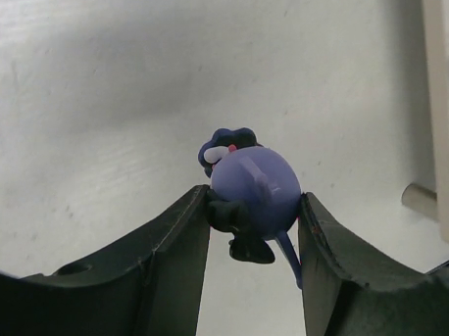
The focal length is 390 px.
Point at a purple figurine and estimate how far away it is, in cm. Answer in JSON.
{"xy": [254, 196], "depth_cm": 13.2}
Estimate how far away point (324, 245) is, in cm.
9.0
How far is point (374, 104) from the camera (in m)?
0.321
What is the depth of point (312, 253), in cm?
9.5
